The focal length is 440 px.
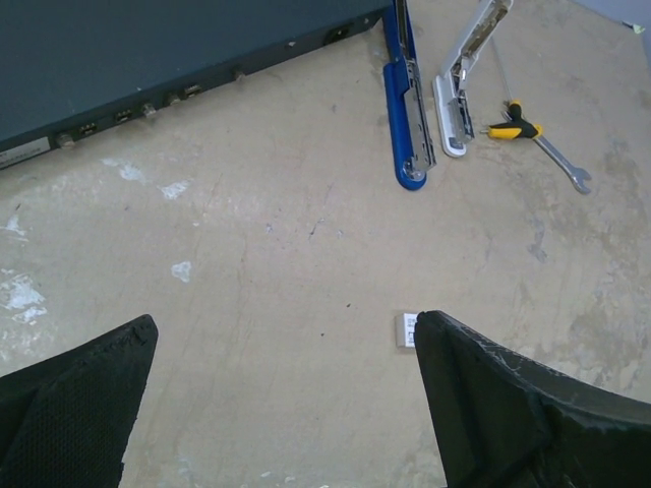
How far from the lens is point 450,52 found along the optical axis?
1.848 feet

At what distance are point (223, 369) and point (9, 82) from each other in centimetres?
25.5

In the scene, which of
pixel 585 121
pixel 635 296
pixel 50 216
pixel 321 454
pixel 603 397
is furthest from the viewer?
pixel 585 121

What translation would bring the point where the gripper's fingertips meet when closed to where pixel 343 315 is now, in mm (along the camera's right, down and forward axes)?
(27, 39, 254)

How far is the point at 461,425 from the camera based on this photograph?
4.69 inches

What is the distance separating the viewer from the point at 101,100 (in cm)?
31.5

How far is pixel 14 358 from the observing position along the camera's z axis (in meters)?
0.288

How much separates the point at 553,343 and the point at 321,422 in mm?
304

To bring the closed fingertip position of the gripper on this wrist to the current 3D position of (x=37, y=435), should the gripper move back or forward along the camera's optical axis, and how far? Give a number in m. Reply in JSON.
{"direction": "back", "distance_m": 0.067}

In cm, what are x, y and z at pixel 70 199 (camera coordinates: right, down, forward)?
(-19.6, -3.4, 32.9)

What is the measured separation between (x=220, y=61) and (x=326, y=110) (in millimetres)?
126

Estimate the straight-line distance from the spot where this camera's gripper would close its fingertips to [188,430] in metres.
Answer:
0.228

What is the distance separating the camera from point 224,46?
0.371 meters

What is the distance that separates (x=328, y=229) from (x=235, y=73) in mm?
167

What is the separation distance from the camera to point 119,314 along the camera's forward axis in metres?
0.323

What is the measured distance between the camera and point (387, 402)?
39.8 cm

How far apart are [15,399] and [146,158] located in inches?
12.48

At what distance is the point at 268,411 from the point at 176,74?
280 millimetres

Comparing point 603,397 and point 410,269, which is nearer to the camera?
point 603,397

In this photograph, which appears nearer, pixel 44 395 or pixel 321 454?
pixel 44 395

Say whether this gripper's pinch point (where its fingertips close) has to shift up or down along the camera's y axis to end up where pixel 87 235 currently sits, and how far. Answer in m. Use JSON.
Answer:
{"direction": "up", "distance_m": 0.033}

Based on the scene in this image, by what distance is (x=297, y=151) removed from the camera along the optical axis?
0.427m

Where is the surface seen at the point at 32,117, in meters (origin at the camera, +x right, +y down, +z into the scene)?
(-0.200, -0.086, 0.292)

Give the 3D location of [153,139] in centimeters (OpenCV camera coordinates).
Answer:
(-14.7, -8.9, 36.9)

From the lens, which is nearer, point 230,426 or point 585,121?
point 230,426

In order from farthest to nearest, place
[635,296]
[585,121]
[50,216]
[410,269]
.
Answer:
1. [585,121]
2. [635,296]
3. [410,269]
4. [50,216]

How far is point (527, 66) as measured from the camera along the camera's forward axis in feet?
2.063
